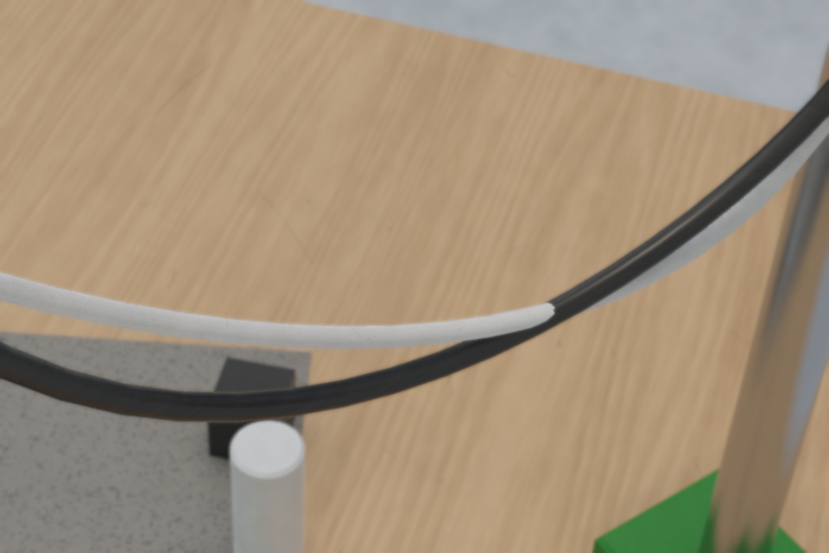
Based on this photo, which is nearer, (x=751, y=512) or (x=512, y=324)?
(x=512, y=324)

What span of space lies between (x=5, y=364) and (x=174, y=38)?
22.91 inches

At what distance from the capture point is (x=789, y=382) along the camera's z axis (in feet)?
2.003

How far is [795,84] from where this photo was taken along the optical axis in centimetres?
200.3

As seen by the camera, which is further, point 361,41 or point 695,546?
point 361,41

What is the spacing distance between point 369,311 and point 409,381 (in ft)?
1.092

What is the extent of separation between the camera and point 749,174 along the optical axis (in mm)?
528

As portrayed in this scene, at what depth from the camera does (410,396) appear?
0.782 m

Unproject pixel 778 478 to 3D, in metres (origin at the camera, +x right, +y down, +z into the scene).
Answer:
(0.128, 0.071, 0.647)

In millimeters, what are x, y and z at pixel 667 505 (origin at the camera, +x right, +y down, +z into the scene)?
(100, 90, 726)

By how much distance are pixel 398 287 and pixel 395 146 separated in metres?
0.097

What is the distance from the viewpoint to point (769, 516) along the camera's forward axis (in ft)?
2.173

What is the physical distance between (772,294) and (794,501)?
0.603 ft

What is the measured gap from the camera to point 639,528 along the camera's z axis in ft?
2.353

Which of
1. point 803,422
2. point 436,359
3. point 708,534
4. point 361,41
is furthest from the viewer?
point 361,41

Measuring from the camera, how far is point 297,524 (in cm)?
68.2

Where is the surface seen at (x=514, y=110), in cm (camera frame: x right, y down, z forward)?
(5.0, -8.3, 92.2)

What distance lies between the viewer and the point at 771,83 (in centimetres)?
200.2

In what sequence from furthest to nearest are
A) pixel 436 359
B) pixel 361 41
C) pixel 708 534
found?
pixel 361 41
pixel 708 534
pixel 436 359

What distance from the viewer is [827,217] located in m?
0.559

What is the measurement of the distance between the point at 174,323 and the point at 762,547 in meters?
0.331

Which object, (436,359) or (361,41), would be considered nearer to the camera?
(436,359)
